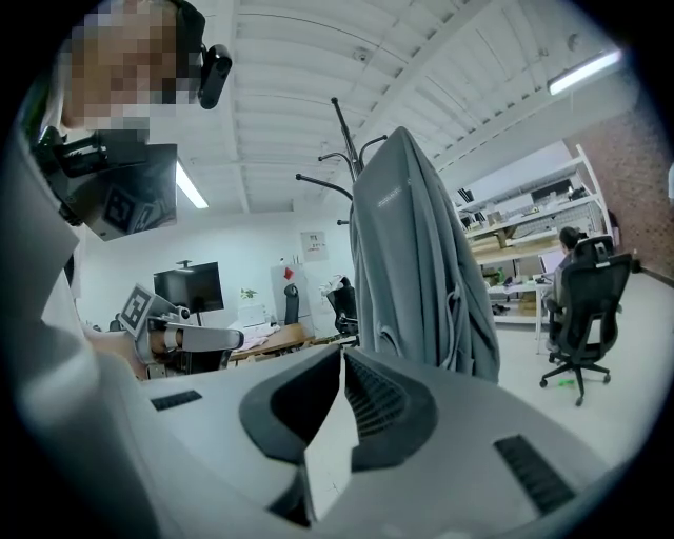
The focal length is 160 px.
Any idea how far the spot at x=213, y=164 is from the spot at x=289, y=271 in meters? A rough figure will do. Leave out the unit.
1.8
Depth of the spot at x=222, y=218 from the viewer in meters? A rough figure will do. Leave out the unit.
2.7
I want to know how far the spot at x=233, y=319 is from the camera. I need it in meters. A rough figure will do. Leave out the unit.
2.5
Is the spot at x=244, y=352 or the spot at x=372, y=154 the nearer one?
spot at x=244, y=352
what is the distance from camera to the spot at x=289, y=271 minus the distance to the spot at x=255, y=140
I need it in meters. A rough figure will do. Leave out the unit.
0.9
